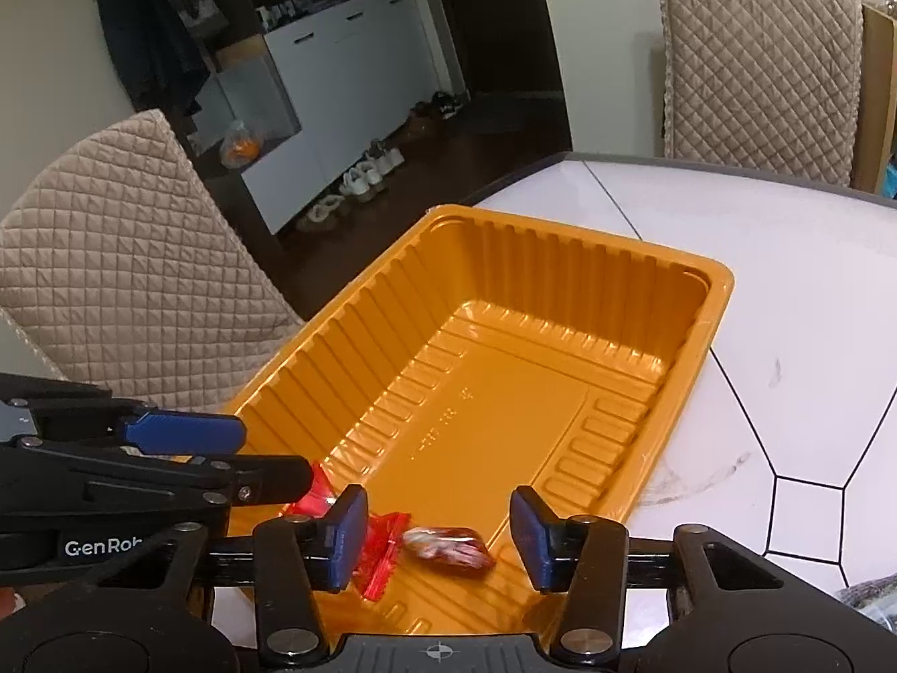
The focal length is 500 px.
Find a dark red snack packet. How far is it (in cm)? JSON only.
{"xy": [452, 546], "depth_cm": 23.4}
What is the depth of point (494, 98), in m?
2.744
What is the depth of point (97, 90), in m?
1.352
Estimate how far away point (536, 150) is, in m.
2.119
